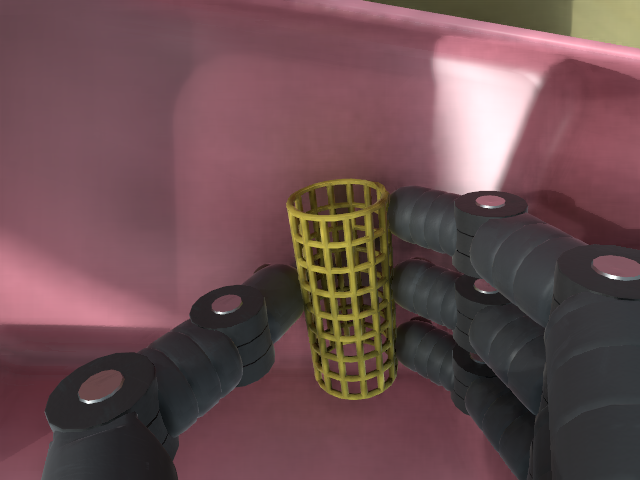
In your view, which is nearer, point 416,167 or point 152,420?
point 152,420

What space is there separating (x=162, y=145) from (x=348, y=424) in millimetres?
112

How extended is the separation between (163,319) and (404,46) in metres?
0.12

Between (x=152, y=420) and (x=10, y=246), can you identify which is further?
(x=10, y=246)

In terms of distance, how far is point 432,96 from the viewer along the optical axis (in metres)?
0.12

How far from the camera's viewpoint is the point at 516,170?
13.9 centimetres

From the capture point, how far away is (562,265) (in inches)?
2.90

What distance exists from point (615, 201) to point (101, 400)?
131mm

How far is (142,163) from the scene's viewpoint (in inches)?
4.84

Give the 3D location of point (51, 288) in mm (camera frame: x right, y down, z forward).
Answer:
(-87, 16, 141)

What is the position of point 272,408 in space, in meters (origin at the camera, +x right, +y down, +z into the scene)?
(-0.017, 0.060, 0.156)

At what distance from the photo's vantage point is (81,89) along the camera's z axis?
0.11 metres

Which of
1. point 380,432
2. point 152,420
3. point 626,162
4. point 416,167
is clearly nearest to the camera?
point 152,420

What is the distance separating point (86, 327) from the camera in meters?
0.15

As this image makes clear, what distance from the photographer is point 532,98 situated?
0.13 metres

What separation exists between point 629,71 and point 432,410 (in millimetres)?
126

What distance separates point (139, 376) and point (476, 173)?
0.11 metres

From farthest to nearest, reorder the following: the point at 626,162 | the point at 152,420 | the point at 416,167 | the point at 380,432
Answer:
1. the point at 380,432
2. the point at 416,167
3. the point at 626,162
4. the point at 152,420

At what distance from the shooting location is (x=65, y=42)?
10.5 centimetres

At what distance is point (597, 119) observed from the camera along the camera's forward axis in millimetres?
120

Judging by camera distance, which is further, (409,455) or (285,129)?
(409,455)

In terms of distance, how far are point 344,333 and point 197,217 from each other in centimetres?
6.4

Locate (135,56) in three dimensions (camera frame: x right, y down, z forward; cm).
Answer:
(-4.6, -4.6, 10.8)
